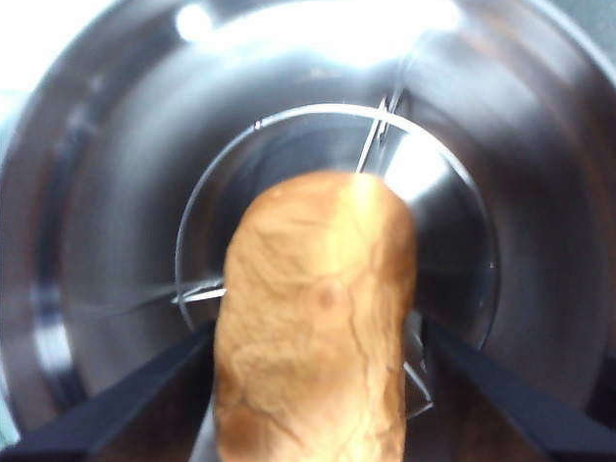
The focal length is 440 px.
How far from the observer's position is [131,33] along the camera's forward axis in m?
0.104

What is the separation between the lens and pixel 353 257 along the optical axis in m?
0.096

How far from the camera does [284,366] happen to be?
0.314 ft

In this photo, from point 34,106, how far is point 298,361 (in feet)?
0.270

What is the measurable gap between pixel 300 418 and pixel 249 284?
0.100 feet

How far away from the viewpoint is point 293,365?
0.095 m

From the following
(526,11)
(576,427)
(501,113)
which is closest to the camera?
(576,427)

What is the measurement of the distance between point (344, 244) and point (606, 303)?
2.74 inches

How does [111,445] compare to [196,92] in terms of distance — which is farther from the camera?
[196,92]

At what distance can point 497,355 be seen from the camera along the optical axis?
13.3 centimetres

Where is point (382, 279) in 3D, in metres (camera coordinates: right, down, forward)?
(0.016, 0.011, 0.098)

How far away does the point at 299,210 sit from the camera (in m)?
0.099

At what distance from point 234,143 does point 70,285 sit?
2.50 inches

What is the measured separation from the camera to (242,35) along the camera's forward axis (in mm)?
114

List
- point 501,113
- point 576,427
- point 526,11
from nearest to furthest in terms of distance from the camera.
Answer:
1. point 576,427
2. point 526,11
3. point 501,113

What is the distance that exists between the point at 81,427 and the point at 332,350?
47 mm

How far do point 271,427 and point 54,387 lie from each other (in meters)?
0.062

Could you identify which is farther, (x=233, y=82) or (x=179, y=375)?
(x=233, y=82)

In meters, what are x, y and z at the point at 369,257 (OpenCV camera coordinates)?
(0.014, 0.006, 0.097)

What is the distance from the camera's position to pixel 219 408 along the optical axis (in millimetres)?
101

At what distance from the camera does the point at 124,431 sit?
74mm

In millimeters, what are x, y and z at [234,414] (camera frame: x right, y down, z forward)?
(-16, 40, 98)
